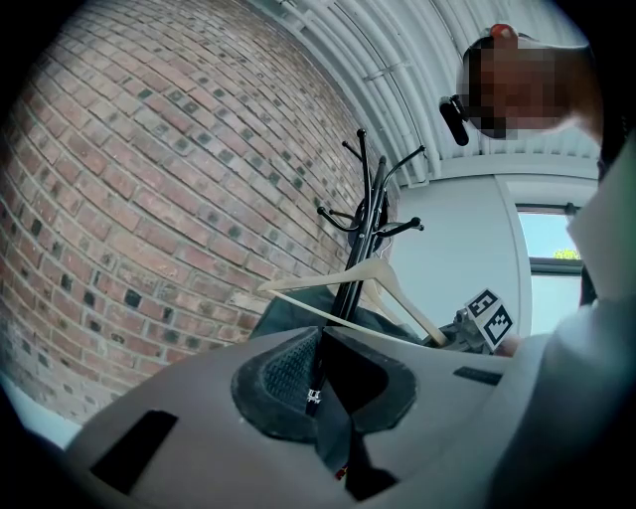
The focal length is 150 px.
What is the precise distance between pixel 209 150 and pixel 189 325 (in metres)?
0.500

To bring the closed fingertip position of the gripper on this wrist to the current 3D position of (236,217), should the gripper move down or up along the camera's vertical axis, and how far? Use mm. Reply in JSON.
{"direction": "up", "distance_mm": 163}

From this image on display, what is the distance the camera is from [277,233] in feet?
1.673

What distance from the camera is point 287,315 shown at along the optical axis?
0.398m

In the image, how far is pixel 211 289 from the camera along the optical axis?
36.3cm

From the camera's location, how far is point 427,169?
1.150m

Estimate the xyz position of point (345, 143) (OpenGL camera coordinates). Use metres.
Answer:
(0.096, 0.401, -0.469)

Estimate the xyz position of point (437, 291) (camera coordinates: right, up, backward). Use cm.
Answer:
(90.3, -28.8, -95.0)

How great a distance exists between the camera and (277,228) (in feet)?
1.671

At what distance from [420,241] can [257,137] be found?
4.571 feet

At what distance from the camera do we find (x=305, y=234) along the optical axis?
598 mm

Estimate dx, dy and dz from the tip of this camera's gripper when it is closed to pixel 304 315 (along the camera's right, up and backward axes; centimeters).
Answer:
(-4.7, -11.5, -28.2)

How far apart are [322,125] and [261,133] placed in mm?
385

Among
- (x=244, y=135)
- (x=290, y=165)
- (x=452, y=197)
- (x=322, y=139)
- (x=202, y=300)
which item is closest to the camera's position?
(x=202, y=300)

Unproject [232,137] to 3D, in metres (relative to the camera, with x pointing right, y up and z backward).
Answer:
(-0.276, 0.370, -0.367)

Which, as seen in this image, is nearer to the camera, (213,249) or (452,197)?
(213,249)

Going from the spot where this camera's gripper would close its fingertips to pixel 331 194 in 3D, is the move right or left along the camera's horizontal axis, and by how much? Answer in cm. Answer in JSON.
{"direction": "right", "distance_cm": 5.3}

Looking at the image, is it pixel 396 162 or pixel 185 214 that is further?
pixel 396 162

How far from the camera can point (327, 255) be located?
69.6cm

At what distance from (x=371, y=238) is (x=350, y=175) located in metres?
0.616

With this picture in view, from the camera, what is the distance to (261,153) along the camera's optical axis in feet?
1.458

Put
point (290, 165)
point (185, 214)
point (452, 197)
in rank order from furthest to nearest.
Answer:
point (452, 197), point (290, 165), point (185, 214)

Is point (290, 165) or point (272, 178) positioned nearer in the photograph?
point (272, 178)

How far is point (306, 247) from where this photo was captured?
605 mm

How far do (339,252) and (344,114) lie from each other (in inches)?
36.10

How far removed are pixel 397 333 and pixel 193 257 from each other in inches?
21.73

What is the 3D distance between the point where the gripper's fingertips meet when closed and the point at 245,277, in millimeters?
403
